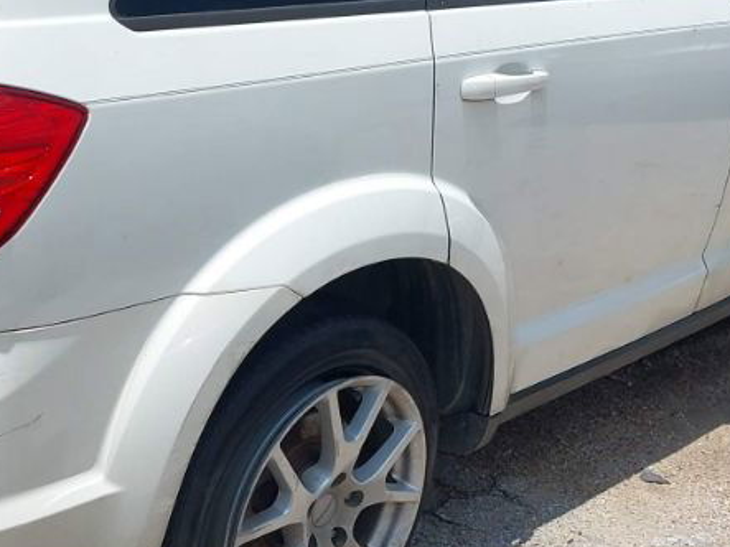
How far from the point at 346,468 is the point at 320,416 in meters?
0.13

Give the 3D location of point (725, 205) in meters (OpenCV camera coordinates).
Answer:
(0.95, -0.19, 3.82)

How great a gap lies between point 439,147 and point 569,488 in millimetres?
1347

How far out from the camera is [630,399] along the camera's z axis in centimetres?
437

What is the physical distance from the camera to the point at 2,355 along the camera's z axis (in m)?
2.09

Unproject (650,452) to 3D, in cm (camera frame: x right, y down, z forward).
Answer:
(79, 50, 404)

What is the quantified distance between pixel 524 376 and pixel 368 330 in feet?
2.09

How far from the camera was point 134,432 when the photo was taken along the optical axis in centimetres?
229

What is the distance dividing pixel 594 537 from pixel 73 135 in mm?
1970

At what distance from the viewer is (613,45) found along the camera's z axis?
3.24 m

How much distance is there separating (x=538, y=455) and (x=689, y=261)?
684mm

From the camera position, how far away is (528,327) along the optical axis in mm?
3258

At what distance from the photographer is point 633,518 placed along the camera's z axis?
3.67 metres

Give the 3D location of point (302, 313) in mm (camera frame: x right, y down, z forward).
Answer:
(-126, 80, 2727)

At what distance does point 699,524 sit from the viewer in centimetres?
367

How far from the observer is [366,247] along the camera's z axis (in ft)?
8.58

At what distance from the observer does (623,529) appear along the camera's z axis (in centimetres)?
361
